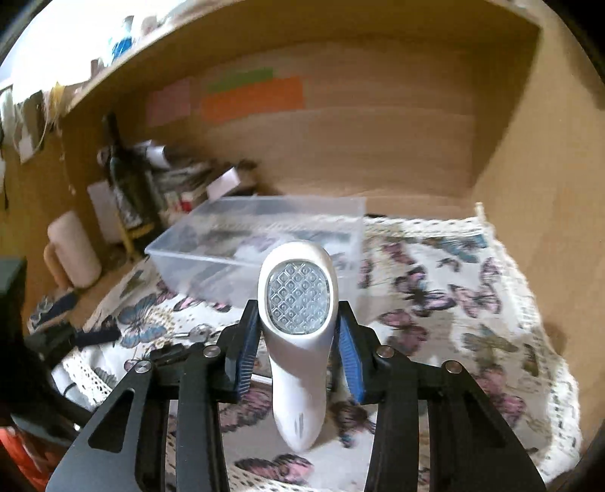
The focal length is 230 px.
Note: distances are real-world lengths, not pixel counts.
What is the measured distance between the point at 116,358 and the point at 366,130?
19.94 inches

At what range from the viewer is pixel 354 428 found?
138 mm

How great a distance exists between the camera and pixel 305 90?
33.7 cm

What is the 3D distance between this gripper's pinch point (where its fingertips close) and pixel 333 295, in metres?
0.038

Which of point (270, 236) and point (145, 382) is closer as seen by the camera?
point (145, 382)

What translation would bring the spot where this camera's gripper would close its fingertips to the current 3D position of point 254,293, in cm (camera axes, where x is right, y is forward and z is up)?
(-4.5, 10.7, -0.8)

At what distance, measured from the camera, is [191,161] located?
43.1cm

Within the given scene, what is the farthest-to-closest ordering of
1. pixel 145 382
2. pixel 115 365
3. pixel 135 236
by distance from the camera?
pixel 135 236
pixel 115 365
pixel 145 382

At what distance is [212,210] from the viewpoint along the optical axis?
38.6 cm

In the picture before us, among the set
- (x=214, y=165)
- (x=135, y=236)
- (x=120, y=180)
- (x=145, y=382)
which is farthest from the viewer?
(x=214, y=165)

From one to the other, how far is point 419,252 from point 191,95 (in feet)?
1.709

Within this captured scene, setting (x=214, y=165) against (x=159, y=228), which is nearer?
(x=159, y=228)

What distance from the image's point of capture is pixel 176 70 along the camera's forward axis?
1.029 feet

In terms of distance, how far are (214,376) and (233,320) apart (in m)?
0.189

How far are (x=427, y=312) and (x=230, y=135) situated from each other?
0.451m

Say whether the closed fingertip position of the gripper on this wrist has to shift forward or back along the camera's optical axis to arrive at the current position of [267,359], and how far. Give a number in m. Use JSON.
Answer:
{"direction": "forward", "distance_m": 0.075}

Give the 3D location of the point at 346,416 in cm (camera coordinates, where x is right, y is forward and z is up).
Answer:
(3.9, 14.9, -13.1)

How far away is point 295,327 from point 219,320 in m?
0.182

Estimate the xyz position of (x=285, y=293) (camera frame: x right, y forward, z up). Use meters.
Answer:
(-0.005, 0.097, -0.018)

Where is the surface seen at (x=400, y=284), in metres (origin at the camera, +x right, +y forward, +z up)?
(0.125, 0.261, -0.040)

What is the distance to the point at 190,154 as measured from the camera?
0.454 meters

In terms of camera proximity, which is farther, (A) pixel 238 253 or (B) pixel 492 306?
(A) pixel 238 253

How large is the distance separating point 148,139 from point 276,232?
1.388 ft

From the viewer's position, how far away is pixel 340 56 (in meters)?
0.284

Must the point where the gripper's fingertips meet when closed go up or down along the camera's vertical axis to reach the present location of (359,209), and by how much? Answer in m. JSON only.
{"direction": "up", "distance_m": 0.089}

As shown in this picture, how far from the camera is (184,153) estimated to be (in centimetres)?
44.2

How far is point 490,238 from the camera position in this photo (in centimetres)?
25.6
